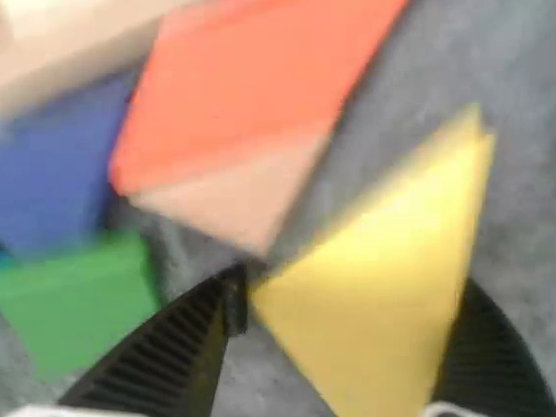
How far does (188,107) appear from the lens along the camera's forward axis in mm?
86

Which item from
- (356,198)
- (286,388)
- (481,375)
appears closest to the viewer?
(481,375)

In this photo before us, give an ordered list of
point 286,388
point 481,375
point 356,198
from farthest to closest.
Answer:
1. point 286,388
2. point 356,198
3. point 481,375

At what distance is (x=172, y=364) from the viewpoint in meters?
0.088

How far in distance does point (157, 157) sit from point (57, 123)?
0.84 inches

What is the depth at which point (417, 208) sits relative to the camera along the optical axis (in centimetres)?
9.2

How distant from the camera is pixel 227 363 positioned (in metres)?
0.133

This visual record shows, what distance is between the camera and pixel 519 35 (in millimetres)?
84

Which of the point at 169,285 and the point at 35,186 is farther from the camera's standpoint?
the point at 169,285

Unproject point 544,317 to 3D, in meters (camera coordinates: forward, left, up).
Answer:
(0.118, -0.068, -0.028)

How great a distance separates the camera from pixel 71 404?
76mm

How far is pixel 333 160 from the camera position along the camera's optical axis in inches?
3.91

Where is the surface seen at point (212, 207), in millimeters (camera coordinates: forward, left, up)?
(97, 14, 0)

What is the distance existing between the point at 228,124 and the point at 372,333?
5.9cm

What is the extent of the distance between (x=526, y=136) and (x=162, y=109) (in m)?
0.074

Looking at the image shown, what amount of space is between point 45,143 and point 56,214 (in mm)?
17

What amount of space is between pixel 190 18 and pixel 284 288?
6.2 cm

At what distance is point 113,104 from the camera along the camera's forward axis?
88 millimetres

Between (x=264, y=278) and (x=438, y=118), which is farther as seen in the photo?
(x=264, y=278)

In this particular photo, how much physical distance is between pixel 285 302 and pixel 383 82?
2.13 inches

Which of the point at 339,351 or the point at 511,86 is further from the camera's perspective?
the point at 339,351

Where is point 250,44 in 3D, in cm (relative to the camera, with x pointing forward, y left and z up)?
(8.0, 0.5, 3.0)

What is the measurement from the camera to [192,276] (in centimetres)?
11.8
